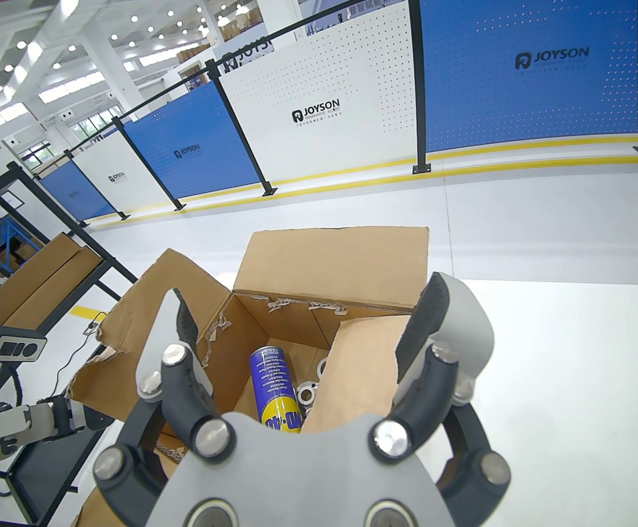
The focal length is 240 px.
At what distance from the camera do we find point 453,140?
1.730 meters

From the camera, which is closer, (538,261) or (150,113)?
(538,261)

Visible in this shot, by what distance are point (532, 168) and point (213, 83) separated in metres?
2.475

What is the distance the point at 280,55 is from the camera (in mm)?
1608

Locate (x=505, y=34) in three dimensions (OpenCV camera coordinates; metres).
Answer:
(1.087, -1.361, 1.199)

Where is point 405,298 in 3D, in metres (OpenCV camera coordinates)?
(0.110, 0.037, 0.295)

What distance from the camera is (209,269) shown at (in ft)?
6.155

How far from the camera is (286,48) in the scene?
1.567 m

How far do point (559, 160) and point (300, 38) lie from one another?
1.944 metres

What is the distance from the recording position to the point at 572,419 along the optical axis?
0.960 ft

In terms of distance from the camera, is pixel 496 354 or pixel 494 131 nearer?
pixel 496 354

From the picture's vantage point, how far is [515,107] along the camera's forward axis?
1.448 meters

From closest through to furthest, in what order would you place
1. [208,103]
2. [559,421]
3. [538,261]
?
1. [559,421]
2. [538,261]
3. [208,103]

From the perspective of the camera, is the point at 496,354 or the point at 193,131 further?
the point at 193,131

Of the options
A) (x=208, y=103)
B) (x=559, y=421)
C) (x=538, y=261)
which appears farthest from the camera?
(x=208, y=103)

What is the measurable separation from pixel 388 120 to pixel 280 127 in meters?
0.885

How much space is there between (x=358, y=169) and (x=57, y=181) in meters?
3.706

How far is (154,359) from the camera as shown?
0.087m

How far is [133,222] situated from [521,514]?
4.177 metres

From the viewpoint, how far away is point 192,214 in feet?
9.170

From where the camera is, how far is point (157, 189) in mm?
2808

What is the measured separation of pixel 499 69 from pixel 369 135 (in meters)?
0.899

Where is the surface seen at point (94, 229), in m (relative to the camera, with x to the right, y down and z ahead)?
(-3.252, -0.609, 3.389)
